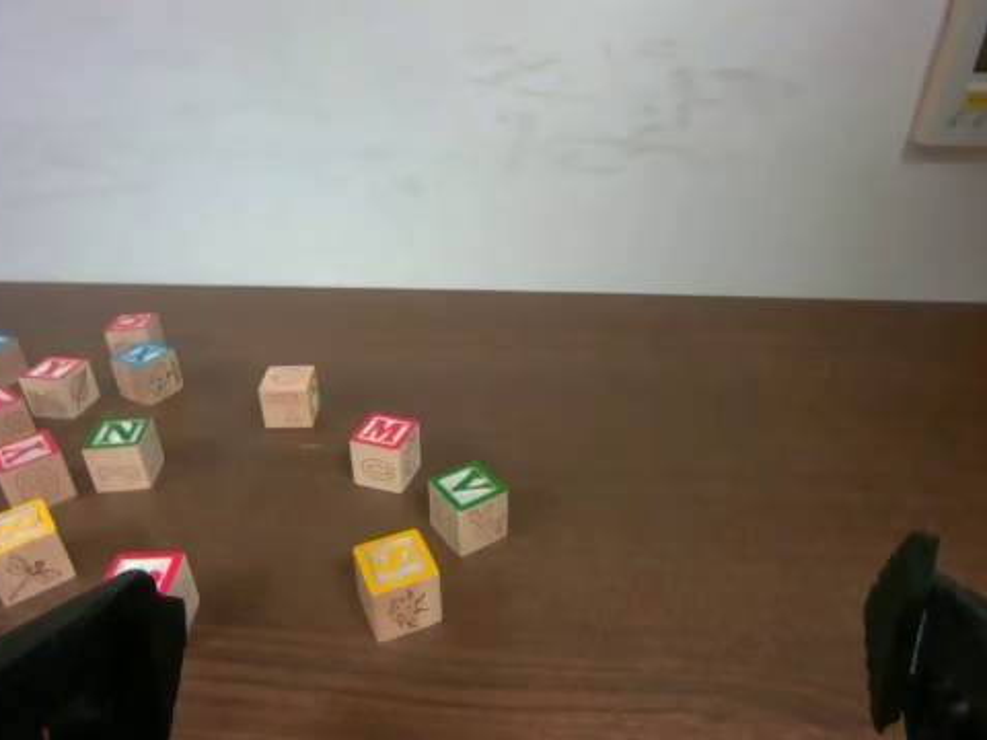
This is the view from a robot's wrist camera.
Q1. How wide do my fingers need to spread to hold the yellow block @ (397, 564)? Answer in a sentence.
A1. The real width of the yellow block @ (397, 564) is roughly 1.2in.

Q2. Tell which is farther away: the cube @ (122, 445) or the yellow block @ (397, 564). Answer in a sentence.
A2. Of the pair the cube @ (122, 445) and the yellow block @ (397, 564), the one farther out is the cube.

